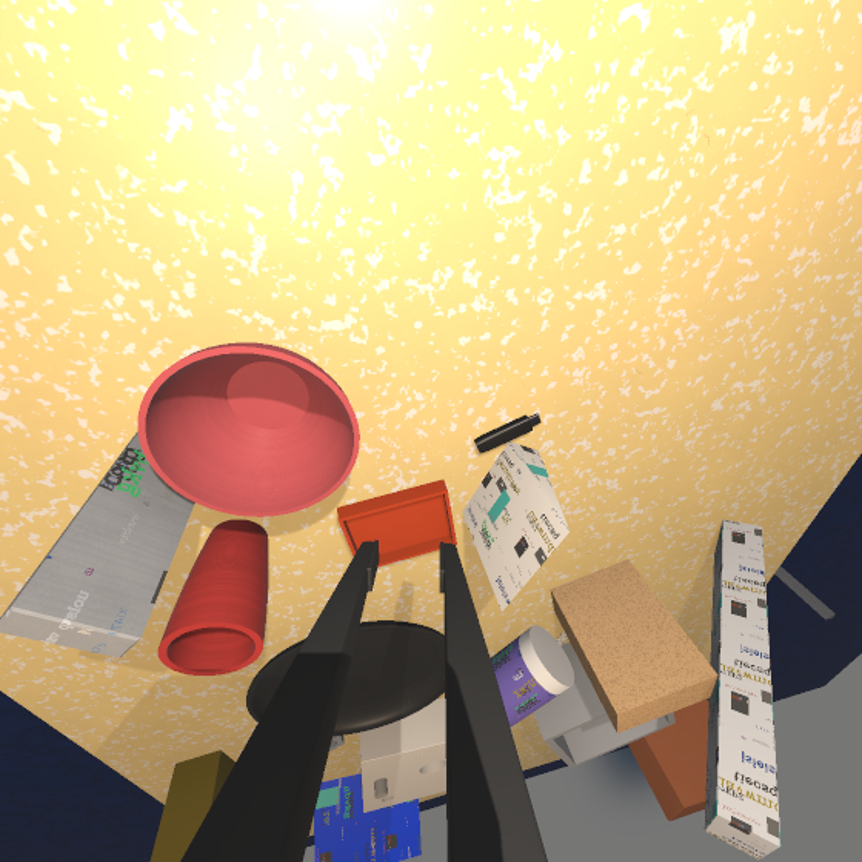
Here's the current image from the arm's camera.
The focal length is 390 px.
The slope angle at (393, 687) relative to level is 1 deg.
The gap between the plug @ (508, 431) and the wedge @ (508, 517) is 0.4 cm.
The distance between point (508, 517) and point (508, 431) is 5.3 cm.
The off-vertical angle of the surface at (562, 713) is 0 deg.
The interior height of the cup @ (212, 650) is 7.1 cm.
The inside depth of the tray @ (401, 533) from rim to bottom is 0.9 cm.
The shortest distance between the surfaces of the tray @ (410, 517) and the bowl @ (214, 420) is 5.4 cm.
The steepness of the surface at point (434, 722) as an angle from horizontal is 90 deg.
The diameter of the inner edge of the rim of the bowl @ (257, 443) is 8.3 cm.
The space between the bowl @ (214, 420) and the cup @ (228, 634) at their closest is 4.3 cm.
